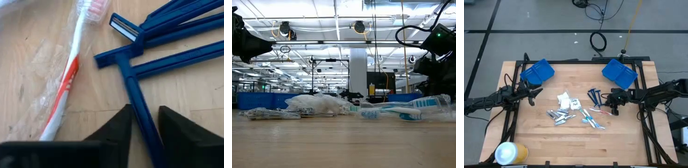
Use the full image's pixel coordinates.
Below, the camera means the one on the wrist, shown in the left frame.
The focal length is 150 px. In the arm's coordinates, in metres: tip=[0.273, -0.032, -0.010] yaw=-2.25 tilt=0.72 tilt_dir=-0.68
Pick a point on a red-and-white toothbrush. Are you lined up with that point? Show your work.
Red-and-white toothbrush: pixel (68, 80)
Where the gripper would land if lowered vertically: (144, 110)
Error right in the image ≈ -0.055 m
Error up in the image ≈ 0.020 m
Image right, in the arm's axes = (cos(yaw), sin(yaw)) = (cos(-2.25), sin(-2.25)) = (-0.628, -0.778)
Image up, in the arm's axes = (-sin(yaw), cos(yaw)) = (0.778, -0.628)
Move = error right × image right + error up × image up = -0.055 × (-0.628, -0.778) + 0.020 × (0.778, -0.628) = (0.050, 0.030) m
New position = tip + move = (0.273, -0.032) + (0.050, 0.030) = (0.323, -0.002) m
Distance to move = √(0.050² + 0.030²) = 0.058 m
Lined up (within 0.02 m)? 0.058 ≥ 0.02, so no
